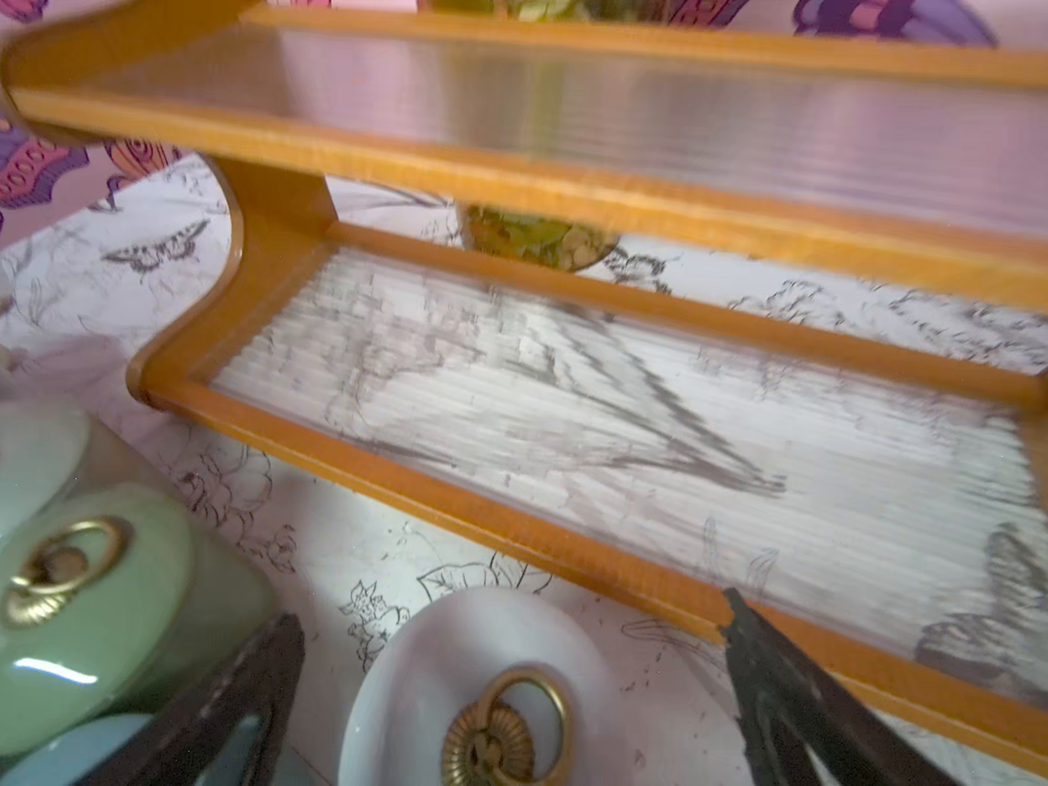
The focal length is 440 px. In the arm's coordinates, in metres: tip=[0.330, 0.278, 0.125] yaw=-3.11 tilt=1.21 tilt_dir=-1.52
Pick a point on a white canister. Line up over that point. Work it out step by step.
White canister: pixel (409, 681)
Spot straight below the gripper: (516, 670)
Error right in the image ~ -0.028 m
Error up in the image ~ -0.002 m
Image right, in the arm's axes = (cos(yaw), sin(yaw)) = (cos(-3.11), sin(-3.11)) = (-1.000, -0.032)
Image up, in the arm's axes = (-sin(yaw), cos(yaw)) = (0.032, -1.000)
Move = error right * image right + error up * image up = -0.028 * (-1.000, -0.032) + (-0.002) * (0.032, -1.000) = (0.028, 0.003) m
New position = tip + move = (0.330, 0.278) + (0.028, 0.003) = (0.358, 0.281) m
Distance to move = sqrt(0.028**2 + 0.003**2) = 0.028 m
Already lined up (within 0.02 m)? 0.028 >= 0.02, so no
